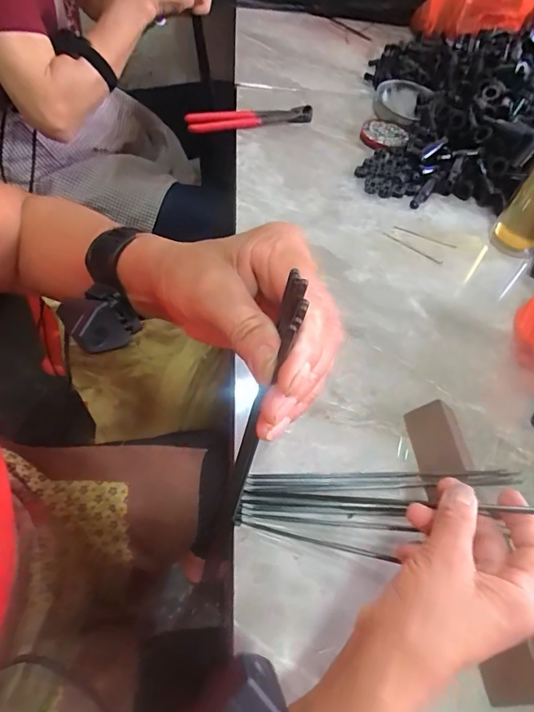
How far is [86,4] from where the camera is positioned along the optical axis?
949 millimetres

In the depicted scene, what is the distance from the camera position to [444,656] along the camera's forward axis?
0.719 ft

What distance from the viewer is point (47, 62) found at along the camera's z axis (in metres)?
0.64

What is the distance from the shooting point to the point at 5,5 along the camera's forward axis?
59.2 centimetres

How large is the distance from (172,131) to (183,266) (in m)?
0.96

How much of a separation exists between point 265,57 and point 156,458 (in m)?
0.81

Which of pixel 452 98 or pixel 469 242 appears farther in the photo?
pixel 452 98

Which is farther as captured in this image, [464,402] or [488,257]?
[488,257]

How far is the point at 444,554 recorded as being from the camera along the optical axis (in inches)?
9.82

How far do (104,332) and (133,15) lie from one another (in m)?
0.65

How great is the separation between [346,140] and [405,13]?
0.50 metres

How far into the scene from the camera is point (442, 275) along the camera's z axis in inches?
21.75

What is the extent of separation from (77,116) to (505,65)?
68.6cm

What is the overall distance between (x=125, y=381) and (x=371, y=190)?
0.52 m

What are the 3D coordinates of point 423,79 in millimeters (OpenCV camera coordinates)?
(284, -503, 810)

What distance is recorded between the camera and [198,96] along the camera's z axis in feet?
3.39

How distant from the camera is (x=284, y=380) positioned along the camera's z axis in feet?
0.62

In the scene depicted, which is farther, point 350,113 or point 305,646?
point 350,113

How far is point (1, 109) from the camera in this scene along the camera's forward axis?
0.74m

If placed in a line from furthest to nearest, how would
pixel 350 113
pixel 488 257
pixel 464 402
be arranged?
pixel 350 113 > pixel 488 257 > pixel 464 402

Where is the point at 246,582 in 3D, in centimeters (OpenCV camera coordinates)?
(-1.5, 16.5, 32.5)

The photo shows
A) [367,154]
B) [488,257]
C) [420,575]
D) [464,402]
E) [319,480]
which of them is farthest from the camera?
[367,154]

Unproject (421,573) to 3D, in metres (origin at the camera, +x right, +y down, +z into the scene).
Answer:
(0.084, 0.119, 0.243)
